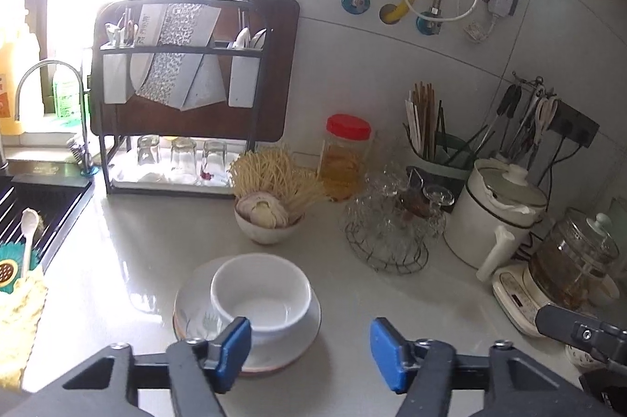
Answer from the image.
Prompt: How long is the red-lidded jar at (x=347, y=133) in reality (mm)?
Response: 184 mm

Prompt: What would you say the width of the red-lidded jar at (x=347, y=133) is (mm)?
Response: 91 mm

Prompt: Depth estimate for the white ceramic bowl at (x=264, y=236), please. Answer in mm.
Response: 544 mm

